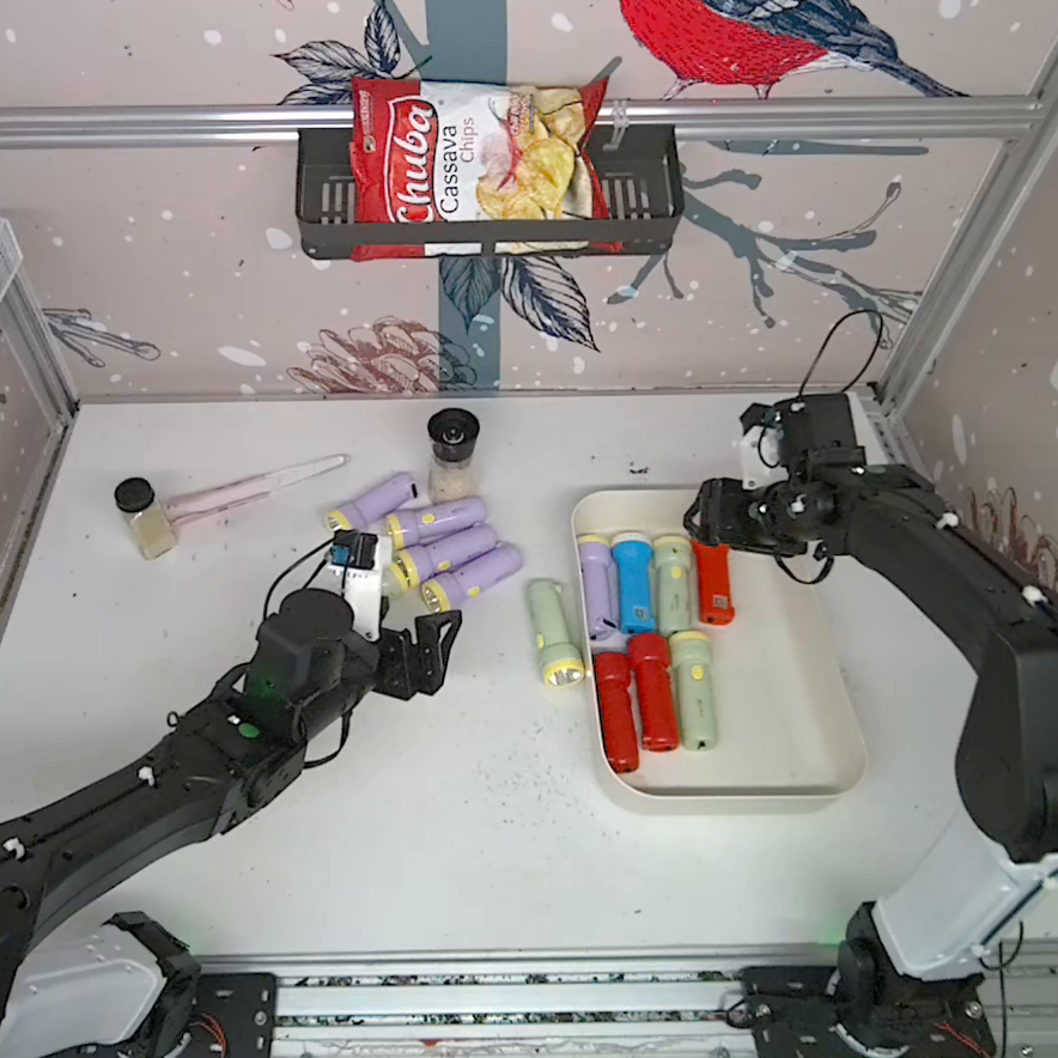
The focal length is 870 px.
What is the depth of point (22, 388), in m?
1.190
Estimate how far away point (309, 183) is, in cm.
96.1
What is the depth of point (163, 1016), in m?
0.647
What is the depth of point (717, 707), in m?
0.922
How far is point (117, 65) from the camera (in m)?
0.918
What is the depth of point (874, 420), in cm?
123.7
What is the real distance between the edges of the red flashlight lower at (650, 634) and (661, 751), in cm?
12.3
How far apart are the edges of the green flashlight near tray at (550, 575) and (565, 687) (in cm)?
13.1
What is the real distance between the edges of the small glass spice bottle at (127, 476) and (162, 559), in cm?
11.9
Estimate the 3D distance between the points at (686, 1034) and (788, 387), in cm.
86.8
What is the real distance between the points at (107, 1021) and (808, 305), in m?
1.110
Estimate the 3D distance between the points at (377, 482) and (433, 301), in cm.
25.9
